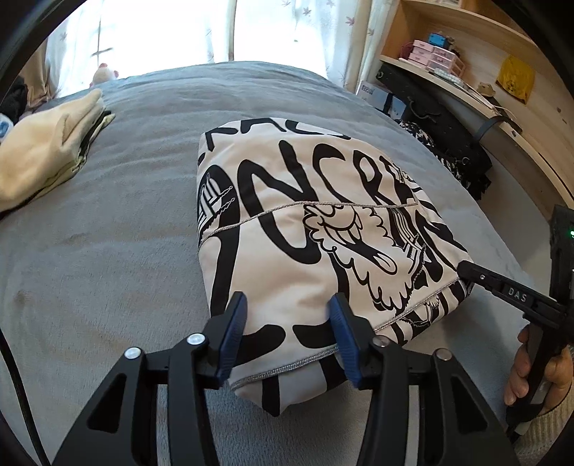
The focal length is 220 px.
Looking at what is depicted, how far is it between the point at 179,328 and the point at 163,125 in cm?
40.4

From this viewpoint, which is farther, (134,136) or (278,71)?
(278,71)

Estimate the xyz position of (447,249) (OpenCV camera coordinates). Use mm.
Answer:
(173, 8, 189)

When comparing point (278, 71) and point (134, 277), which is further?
point (278, 71)

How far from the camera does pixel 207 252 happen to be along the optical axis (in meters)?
0.146

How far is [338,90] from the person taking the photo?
745 millimetres

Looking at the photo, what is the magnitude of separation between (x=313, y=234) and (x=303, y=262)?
0.089ft

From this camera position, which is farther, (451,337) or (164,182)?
(164,182)

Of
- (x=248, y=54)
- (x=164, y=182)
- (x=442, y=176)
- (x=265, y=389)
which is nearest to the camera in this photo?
(x=265, y=389)

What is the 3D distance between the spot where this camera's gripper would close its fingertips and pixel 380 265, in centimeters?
7.6

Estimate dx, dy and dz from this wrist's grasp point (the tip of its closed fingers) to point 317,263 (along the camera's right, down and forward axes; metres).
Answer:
(0.020, -0.022, 0.005)

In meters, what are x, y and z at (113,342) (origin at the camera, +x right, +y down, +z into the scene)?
(-0.147, 0.086, 0.130)

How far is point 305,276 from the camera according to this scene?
127 mm

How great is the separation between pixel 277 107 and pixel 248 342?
547 mm

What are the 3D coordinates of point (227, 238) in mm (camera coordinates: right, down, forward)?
(-40, -3, 146)

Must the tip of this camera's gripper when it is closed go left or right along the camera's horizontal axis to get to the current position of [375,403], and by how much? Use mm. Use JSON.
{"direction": "right", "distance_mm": 27}

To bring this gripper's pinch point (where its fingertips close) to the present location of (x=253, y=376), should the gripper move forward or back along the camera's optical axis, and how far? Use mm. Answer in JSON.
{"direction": "back", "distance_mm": 38}

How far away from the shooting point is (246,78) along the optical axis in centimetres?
60.7

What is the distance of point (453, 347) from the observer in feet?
0.609

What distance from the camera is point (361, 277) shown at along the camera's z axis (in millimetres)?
140

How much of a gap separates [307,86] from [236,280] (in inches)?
31.59

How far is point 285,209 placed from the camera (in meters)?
0.160

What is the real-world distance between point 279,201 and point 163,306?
0.133m

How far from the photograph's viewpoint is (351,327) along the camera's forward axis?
0.084 m

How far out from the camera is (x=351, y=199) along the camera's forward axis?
0.633 ft

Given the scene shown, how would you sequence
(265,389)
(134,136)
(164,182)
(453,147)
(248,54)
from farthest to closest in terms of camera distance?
(248,54)
(453,147)
(134,136)
(164,182)
(265,389)

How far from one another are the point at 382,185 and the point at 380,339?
0.194 metres
